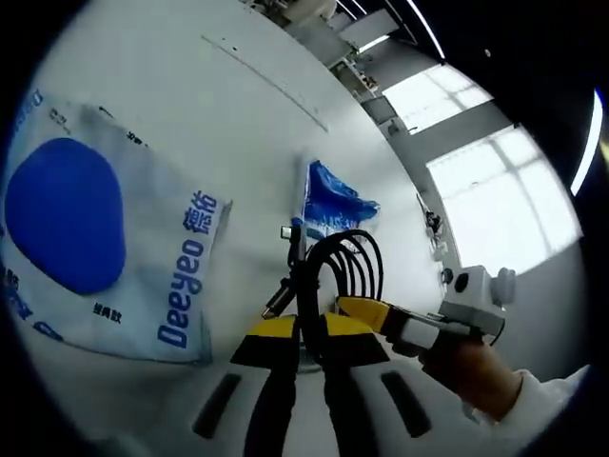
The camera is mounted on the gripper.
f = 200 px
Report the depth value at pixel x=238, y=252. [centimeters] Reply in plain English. The z-distance from the camera to pixel x=238, y=252 is 13.6 cm.
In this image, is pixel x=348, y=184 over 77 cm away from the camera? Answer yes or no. no
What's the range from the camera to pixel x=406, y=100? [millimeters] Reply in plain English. From the lens, pixel x=406, y=100 is about 2910 mm away.
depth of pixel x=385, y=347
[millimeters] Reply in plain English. From the lens, pixel x=385, y=347 is about 248 mm away.
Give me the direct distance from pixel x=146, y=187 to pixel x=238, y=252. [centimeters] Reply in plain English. The 3D distance between pixel x=146, y=187 and pixel x=238, y=252 comes to 7.8 cm.
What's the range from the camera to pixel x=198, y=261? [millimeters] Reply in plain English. The z-distance from the camera to pixel x=198, y=261 is 91 mm.
